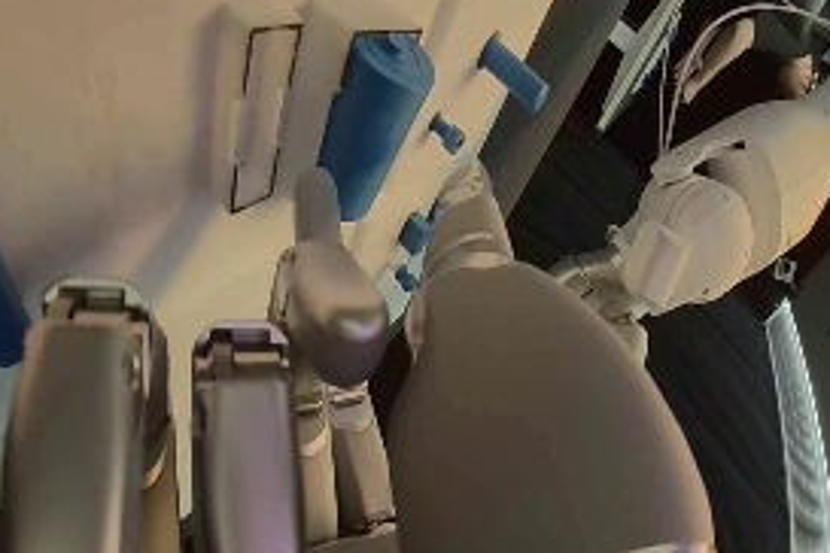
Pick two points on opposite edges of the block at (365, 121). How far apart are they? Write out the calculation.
Physical size ≈ 3.0 cm
Opposite edges: (329, 109), (410, 136)
Size in pixels = √((410 - 329)² + (136 - 109)²) = 85 px
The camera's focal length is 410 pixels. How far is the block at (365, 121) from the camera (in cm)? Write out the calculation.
Distance from the camera = focal length × physical size / size in pixels = 410 × 3.0 / 85 = 14.5 cm
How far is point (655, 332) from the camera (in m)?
1.53
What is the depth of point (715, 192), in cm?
26.7
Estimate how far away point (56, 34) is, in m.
0.06
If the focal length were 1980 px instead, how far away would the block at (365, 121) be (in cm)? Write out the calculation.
Distance from the camera = focal length × physical size / size in pixels = 1980 × 3.0 / 85 = 69.9 cm
